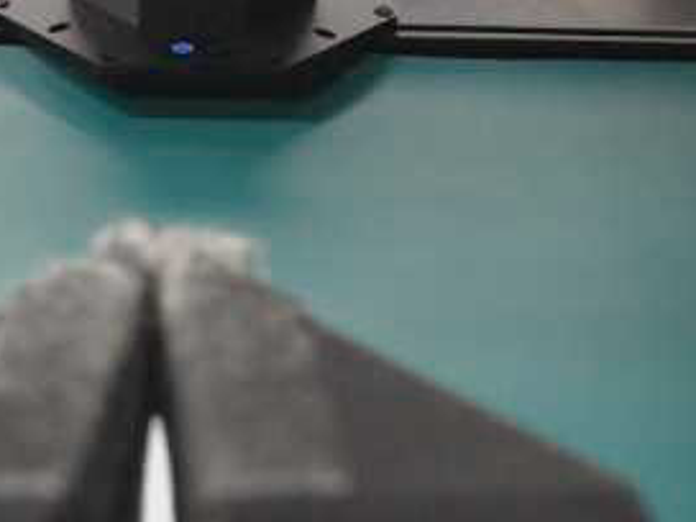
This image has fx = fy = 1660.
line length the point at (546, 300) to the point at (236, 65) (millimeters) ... 194
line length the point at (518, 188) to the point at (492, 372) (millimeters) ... 135
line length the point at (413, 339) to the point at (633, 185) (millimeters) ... 160
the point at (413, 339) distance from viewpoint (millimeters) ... 633
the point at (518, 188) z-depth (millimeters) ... 732
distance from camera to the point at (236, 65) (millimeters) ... 763
